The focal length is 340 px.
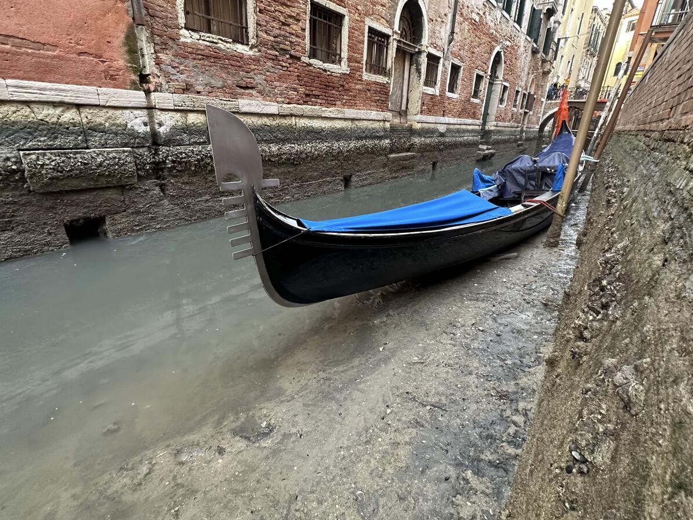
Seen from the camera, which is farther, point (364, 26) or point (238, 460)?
point (364, 26)

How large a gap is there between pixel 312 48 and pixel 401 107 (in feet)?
12.1

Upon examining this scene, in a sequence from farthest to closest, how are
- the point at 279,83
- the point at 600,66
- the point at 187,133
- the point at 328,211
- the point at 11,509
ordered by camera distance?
the point at 328,211, the point at 279,83, the point at 187,133, the point at 600,66, the point at 11,509

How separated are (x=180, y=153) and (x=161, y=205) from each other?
2.20ft

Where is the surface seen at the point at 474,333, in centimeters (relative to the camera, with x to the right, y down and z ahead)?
(94, 54, 258)

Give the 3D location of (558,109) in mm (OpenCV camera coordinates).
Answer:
(4716, -3369, 7579)

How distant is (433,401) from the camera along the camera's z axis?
78.8 inches

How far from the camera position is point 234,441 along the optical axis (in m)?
1.83

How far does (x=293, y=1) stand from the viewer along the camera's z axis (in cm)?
476

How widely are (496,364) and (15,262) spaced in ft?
13.7

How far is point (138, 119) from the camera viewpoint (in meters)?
3.67

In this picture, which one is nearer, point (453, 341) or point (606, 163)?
point (453, 341)

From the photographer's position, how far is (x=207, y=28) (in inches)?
161

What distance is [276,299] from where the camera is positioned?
8.25 ft

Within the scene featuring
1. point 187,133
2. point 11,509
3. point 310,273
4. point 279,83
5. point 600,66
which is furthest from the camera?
point 279,83

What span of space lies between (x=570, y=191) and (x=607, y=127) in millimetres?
4603

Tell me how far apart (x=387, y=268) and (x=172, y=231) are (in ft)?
9.40

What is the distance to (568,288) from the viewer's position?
274cm

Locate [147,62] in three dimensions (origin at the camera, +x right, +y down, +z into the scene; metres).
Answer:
(-2.20, -2.18, 3.60)

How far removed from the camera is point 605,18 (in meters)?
30.7

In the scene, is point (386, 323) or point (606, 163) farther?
point (606, 163)

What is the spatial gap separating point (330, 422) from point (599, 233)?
2255 mm

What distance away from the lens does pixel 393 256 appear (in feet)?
9.18
